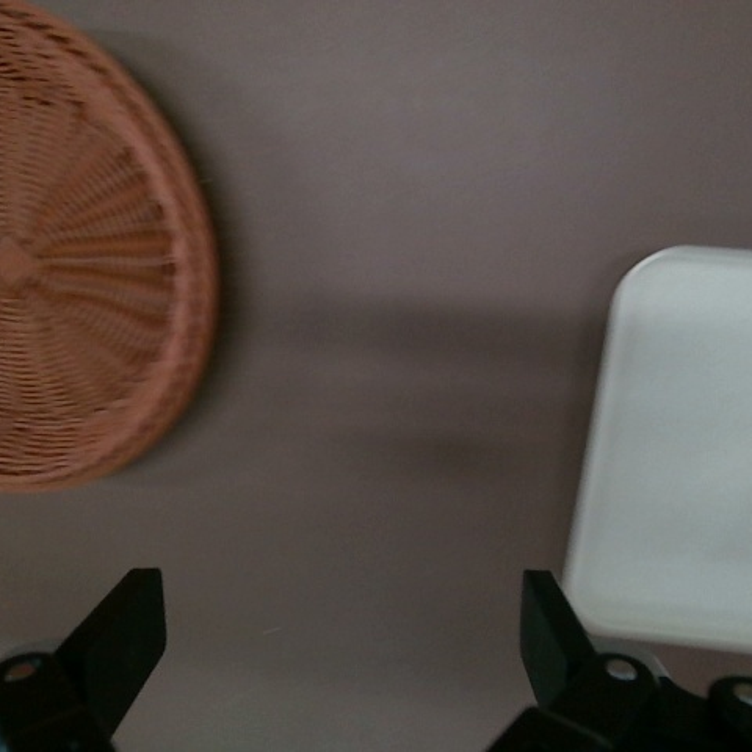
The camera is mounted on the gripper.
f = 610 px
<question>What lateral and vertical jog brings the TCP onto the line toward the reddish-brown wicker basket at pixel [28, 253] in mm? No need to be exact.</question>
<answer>Left: 223 millimeters; up: 98 millimeters</answer>
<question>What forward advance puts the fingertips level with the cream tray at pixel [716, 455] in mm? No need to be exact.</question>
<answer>219 millimeters</answer>
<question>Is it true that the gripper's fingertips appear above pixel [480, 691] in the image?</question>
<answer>Yes</answer>
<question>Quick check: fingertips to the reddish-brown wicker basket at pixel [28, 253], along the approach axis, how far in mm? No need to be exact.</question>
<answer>250 millimeters</answer>
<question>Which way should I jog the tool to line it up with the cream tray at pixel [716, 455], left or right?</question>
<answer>Right</answer>
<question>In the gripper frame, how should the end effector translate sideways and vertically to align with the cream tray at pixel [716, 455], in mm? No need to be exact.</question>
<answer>Right: 220 millimeters; down: 30 millimeters</answer>
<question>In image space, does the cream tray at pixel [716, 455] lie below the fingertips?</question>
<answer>No</answer>
